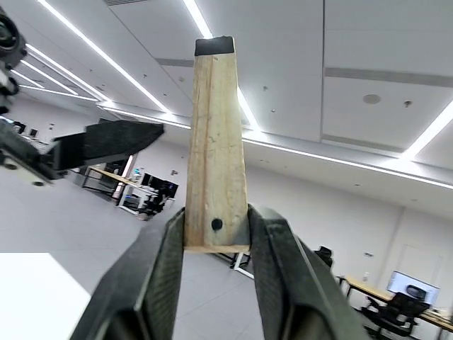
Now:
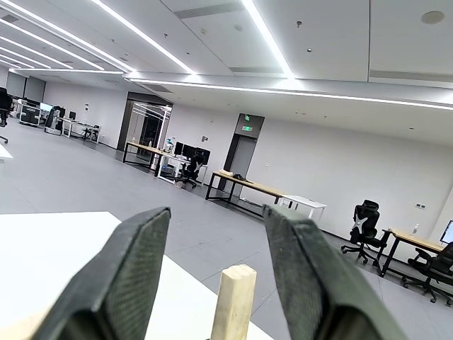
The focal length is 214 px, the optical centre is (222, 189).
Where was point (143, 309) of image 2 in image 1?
on the gripper
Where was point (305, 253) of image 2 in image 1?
on the gripper
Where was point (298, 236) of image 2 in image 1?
on the gripper
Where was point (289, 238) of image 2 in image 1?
on the gripper
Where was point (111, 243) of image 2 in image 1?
on the gripper
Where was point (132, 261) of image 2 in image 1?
on the gripper
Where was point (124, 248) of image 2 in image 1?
on the gripper
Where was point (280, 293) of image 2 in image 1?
on the gripper
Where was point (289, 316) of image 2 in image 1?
on the gripper
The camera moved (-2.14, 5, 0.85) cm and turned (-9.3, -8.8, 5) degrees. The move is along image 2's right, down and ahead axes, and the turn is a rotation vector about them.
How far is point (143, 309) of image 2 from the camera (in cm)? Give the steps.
Same point in image 1: it moves with the camera, so can't triangulate
Depth: about 7.0 cm
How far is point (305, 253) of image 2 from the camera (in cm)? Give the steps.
Same point in image 1: it moves with the camera, so can't triangulate
Depth: about 6.0 cm
